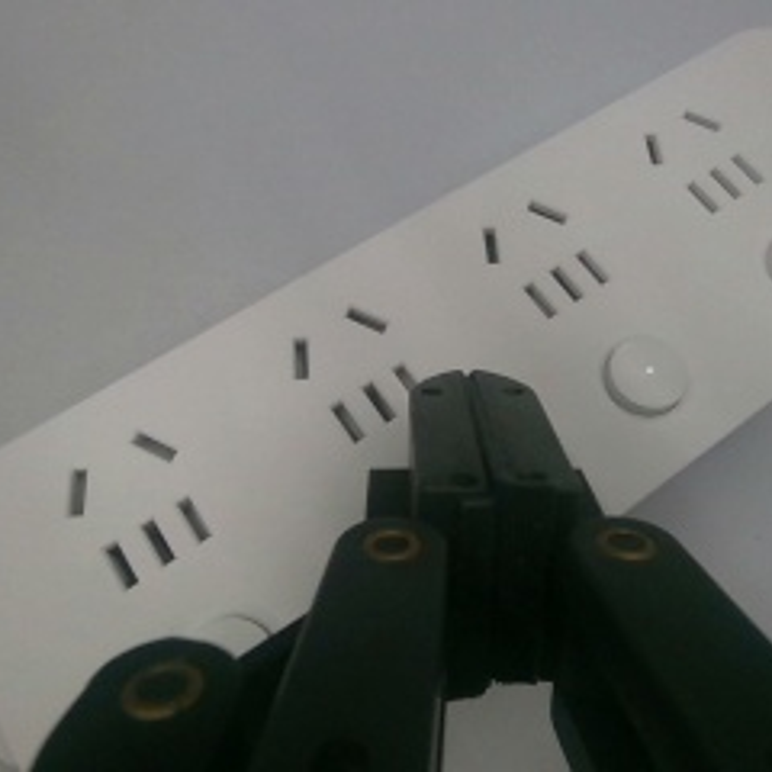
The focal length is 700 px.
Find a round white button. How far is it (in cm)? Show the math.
Location: (644, 368)
Opposite edges: (616, 348), (673, 405)
Span in pixels = √((673 - 616)² + (405 - 348)²) = 81 px
Real span ≈ 1.4 cm
Distance from the camera = focal length × real span / span in pixels = 700 × 1.4 / 81 = 12.1 cm
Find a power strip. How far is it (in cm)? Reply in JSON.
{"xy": [673, 255], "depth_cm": 13.4}
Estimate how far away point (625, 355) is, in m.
0.124
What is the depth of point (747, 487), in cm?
15.0
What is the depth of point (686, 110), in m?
0.147
